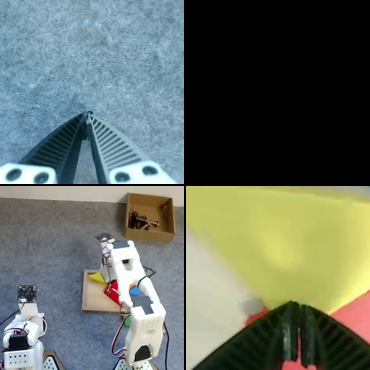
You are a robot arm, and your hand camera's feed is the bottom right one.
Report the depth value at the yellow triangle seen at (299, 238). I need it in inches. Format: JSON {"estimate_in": 4.6}
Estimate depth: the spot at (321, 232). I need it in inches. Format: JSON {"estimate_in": 4.4}
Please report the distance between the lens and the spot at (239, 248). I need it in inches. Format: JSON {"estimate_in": 4.9}
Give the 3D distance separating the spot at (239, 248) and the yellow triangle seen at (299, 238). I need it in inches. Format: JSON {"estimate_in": 0.9}
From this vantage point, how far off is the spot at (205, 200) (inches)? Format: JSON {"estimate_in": 4.6}
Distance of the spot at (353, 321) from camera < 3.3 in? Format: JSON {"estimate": false}
